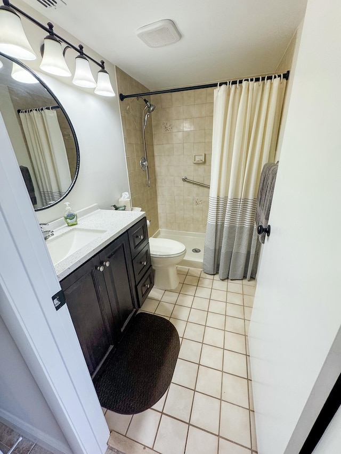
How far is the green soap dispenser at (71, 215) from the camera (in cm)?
132.7
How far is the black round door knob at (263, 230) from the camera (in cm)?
97.9
